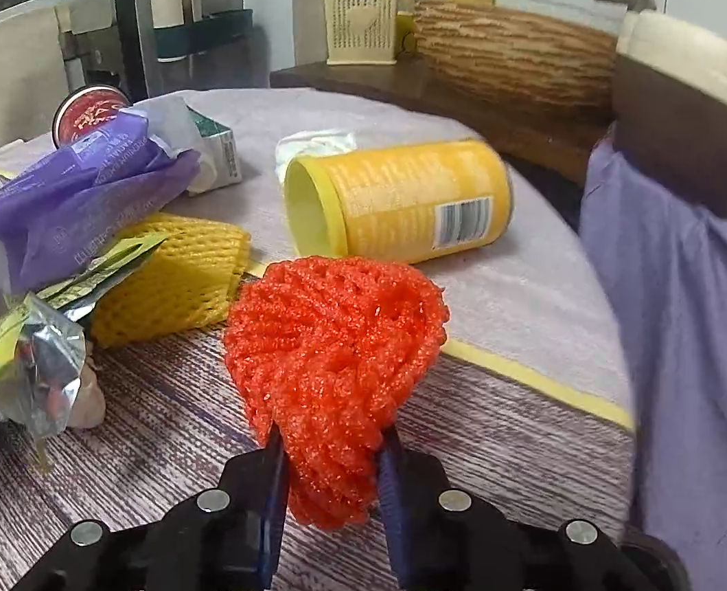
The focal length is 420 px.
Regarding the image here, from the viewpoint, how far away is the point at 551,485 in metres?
0.146

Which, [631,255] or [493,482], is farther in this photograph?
[631,255]

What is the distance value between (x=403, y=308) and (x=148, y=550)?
0.092 meters

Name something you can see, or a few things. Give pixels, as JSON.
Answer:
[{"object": "small carton", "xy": [212, 144]}, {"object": "yellow foam net", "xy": [173, 276]}, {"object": "orange foam net", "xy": [335, 351]}]

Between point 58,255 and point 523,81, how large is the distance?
0.538 meters

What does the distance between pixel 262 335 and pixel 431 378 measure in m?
0.088

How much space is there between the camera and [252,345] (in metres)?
0.129

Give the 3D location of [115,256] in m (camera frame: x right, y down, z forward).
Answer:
(-0.119, -0.020, 0.179)

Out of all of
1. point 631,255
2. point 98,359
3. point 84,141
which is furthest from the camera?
point 631,255

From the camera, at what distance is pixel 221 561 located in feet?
0.204

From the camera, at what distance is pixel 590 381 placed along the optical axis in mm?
186

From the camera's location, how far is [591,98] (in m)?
0.467

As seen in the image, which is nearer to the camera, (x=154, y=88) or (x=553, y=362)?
(x=553, y=362)

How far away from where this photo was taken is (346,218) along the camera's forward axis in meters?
0.186

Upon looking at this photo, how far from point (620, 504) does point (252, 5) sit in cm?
95.7

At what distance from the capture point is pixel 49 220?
0.178m

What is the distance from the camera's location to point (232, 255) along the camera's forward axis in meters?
0.226

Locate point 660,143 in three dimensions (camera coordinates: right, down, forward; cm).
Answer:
(31.6, -16.2, 34.5)
